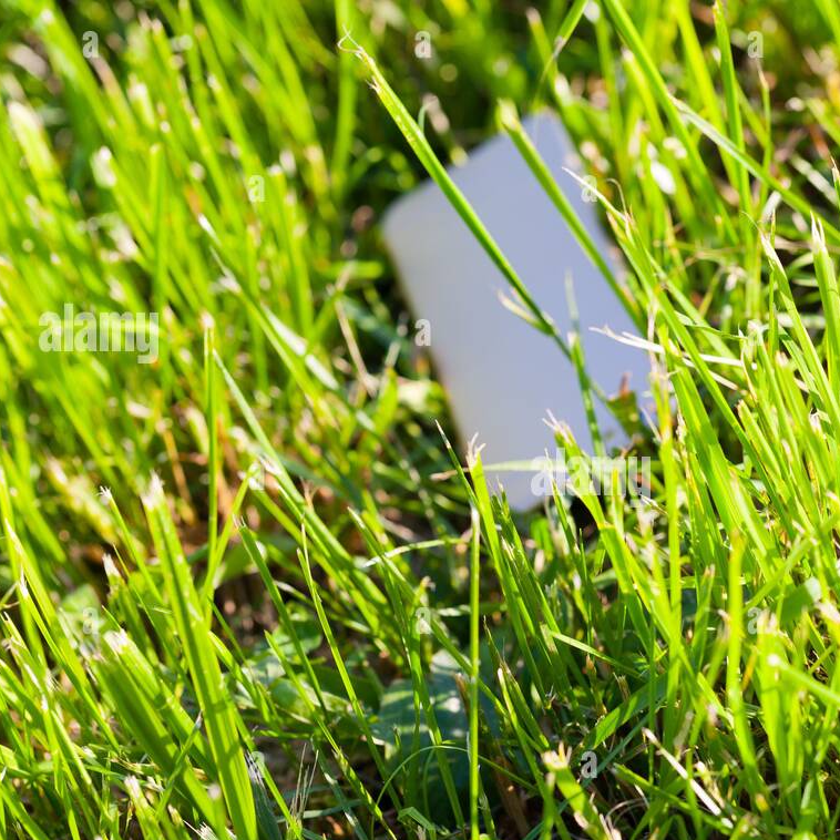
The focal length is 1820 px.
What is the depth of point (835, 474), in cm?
41.8
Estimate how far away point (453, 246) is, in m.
0.573
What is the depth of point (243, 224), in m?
0.560
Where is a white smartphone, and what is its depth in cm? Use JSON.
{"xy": [488, 330], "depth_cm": 55.8}
